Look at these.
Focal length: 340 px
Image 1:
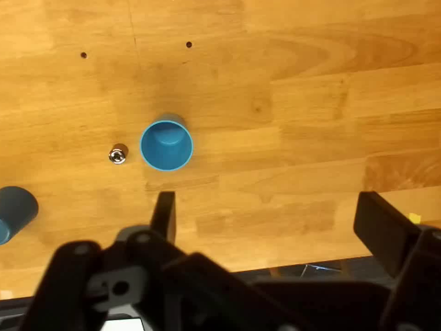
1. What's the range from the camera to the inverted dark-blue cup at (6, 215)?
20.4 inches
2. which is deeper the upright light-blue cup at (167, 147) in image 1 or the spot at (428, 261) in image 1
the upright light-blue cup at (167, 147) in image 1
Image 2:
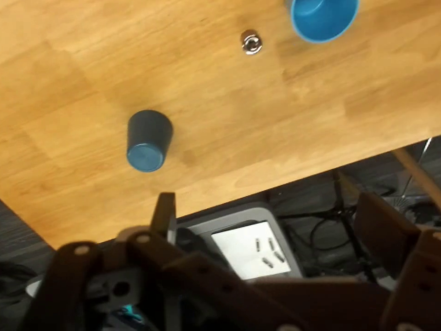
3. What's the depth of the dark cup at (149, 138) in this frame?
19.4 inches
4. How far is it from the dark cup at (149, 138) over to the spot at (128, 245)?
15.6 inches
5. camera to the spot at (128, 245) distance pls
4.3 inches
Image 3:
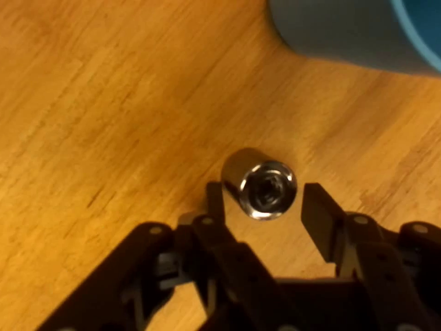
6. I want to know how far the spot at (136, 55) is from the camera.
5.5 inches
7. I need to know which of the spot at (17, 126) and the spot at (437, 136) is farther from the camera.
the spot at (437, 136)
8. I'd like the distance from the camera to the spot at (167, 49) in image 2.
19.2 inches
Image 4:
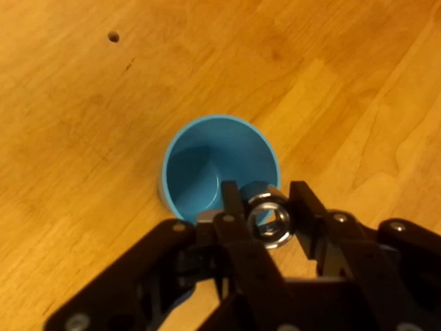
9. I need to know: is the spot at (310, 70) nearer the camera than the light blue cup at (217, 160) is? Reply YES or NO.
NO
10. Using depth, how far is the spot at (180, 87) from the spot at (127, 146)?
2.7 inches
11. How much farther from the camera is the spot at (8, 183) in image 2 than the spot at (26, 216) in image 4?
15.0 inches
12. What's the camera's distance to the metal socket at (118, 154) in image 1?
21.4 inches
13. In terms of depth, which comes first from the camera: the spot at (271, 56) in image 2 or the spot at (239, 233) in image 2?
the spot at (271, 56) in image 2
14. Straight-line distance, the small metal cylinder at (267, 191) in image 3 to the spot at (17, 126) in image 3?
4.3 inches
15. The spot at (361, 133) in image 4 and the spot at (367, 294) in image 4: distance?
11.4 inches
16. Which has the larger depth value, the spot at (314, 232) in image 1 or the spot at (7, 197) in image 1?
the spot at (314, 232) in image 1
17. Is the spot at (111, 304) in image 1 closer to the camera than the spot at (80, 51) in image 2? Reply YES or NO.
YES
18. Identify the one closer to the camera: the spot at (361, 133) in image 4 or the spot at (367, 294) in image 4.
the spot at (367, 294) in image 4
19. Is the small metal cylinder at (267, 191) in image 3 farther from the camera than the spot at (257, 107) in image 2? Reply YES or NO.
NO
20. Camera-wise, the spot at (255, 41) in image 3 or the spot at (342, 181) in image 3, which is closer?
the spot at (255, 41) in image 3
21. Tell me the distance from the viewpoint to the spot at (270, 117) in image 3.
6.4 inches
